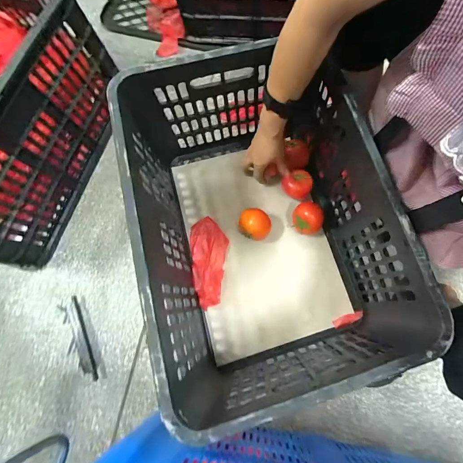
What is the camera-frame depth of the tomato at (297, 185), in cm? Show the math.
Edges: (281, 185), (312, 185)
True span parallel to the image plane ≈ 6.8 cm
Apparent span = 312 − 281 = 31 px
Focal length ≈ 290 px
Distance = focal length × true span / apparent span = 290 × 6.8 / 31 = 63.6 cm
